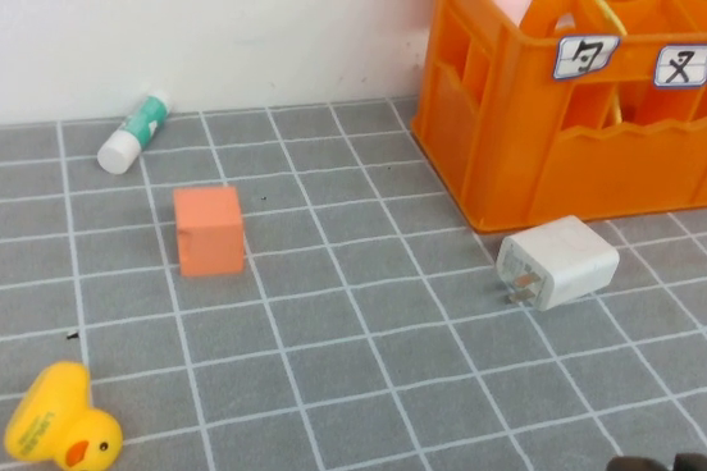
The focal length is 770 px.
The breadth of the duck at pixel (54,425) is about 44 mm.
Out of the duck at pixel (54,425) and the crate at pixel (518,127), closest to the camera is the duck.
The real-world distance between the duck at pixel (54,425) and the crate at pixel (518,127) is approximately 294 mm.
